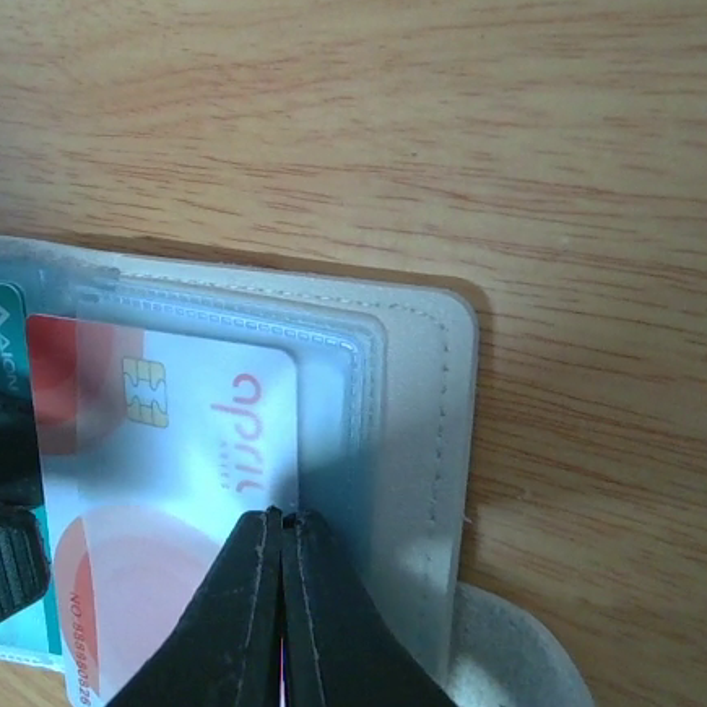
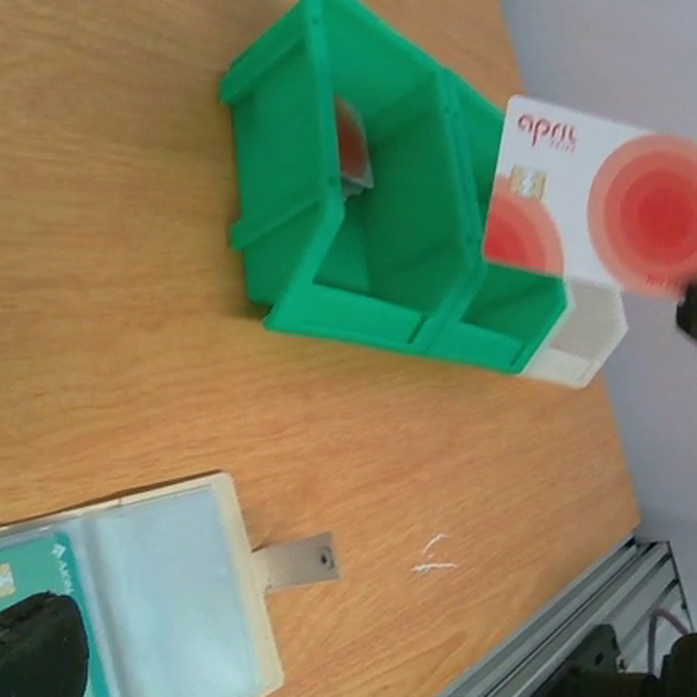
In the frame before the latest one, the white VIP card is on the left.
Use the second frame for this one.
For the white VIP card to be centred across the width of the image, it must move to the left.
